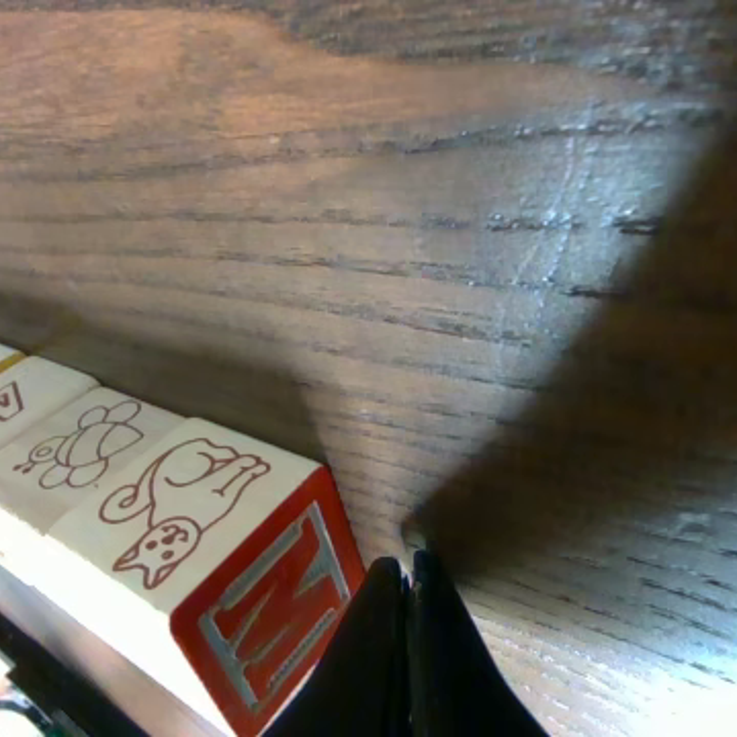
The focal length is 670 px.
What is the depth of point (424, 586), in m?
0.082
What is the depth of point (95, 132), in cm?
8.3
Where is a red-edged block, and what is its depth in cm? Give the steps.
Location: (252, 625)
Endpoints: (204, 682), (350, 536)
Apparent span = √((350 − 204)² + (682 − 536)²) = 206 px
Physical span ≈ 2.8 cm
Distance = focal length × physical span / apparent span = 670 × 2.8 / 206 = 9.1 cm
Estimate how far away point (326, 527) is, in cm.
9.7
